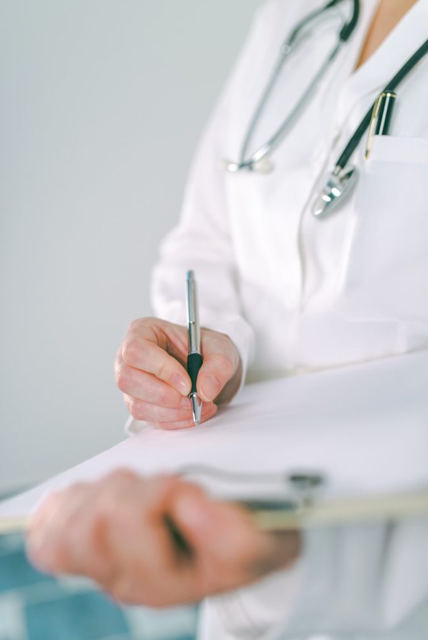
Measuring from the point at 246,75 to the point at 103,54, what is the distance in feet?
1.58

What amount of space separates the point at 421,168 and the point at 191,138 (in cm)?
78

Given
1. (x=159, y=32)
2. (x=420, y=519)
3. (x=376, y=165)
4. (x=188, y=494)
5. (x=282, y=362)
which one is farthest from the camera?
(x=159, y=32)

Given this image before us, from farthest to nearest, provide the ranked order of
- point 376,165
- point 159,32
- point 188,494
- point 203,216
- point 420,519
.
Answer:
point 159,32 → point 203,216 → point 376,165 → point 420,519 → point 188,494

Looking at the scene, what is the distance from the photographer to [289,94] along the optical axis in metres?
0.81

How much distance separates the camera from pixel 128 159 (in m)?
1.29

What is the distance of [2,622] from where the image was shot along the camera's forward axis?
1.36m

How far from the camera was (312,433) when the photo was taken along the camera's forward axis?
408 millimetres

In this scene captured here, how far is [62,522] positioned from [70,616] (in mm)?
1232

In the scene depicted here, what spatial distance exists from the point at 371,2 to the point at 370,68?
0.51ft

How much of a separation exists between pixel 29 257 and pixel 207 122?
0.49 meters

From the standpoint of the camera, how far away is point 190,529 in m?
0.29

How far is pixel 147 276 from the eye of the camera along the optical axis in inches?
52.8

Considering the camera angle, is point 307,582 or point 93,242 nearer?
point 307,582

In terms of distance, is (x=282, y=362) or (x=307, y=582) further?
(x=282, y=362)

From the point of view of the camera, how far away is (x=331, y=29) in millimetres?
803

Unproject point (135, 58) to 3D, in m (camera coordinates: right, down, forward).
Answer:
(-0.16, -0.55, 1.24)

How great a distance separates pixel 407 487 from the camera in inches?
12.4

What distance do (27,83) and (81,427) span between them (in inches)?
28.9

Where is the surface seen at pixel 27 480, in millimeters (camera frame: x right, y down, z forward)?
(-464, 398, 1470)

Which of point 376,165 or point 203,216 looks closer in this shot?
point 376,165

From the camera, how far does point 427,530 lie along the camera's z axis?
359 mm

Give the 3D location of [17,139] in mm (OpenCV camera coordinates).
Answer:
(-419, -387, 1272)
